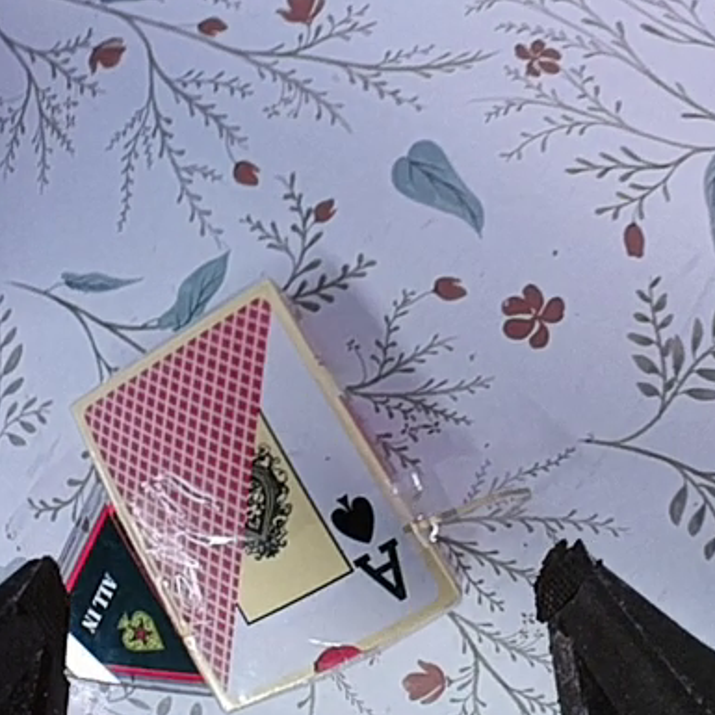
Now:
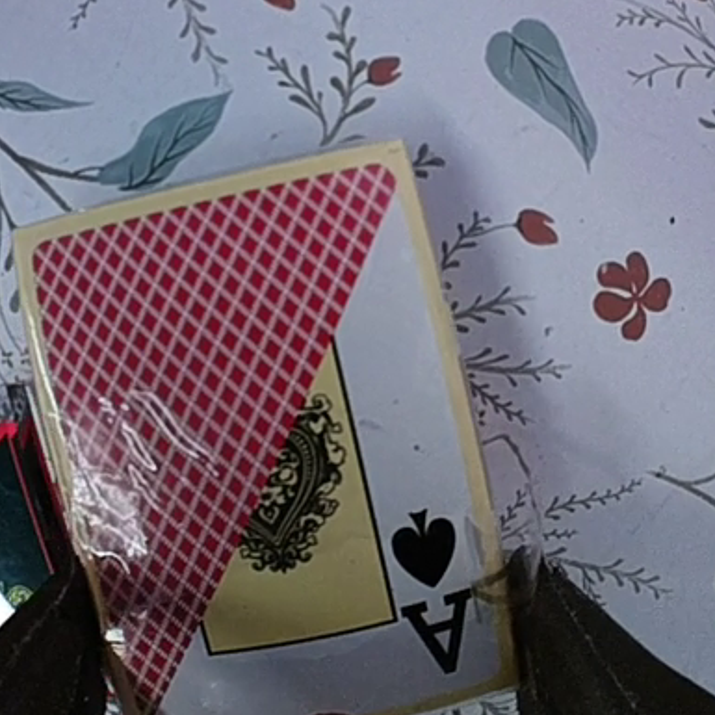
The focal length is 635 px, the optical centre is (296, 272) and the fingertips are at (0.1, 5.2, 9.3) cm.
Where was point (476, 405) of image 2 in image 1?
[428, 420]
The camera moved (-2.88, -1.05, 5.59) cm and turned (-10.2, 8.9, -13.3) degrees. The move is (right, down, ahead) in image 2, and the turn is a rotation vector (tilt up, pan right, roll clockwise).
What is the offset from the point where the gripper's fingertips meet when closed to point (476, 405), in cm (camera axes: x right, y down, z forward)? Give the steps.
Same point in image 1: (428, 420)
Lens distortion: small
Without the rotation = (428, 420) rotated by (10.2, -8.9, 13.3) degrees = (303, 318)
Disparity in x = 303 - 476 = -173 px
Pixels from centre = 303 - 296 = 7 px
Depth = (focal length * move right - pixels from centre * move ahead) / disparity = (635 * (-2.88) - 7 * 5.59) / (-173) = (-1828.8 - 39.13) / (-173) = -1867.93 / (-173) = 10.8 cm
Right of the camera ~ 3.2 cm
Down from the camera ~ 2.4 cm
Offset = (right, down, depth) - fingertips = (3.2, 2.4, 10.8) - (0.1, 5.2, 9.3) = (3.1, -2.8, 1.5) cm
Would the fingertips close on that exact spot? no
